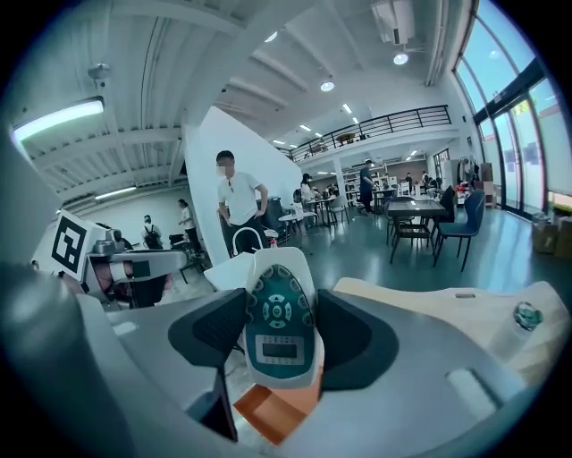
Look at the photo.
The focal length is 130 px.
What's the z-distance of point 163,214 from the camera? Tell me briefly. 3.57 metres from the camera.
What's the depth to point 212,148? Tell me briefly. Estimated at 2.21 metres.
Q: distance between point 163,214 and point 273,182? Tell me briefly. roughly 3.77 metres
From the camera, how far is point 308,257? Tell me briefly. The depth is 2.07 metres.
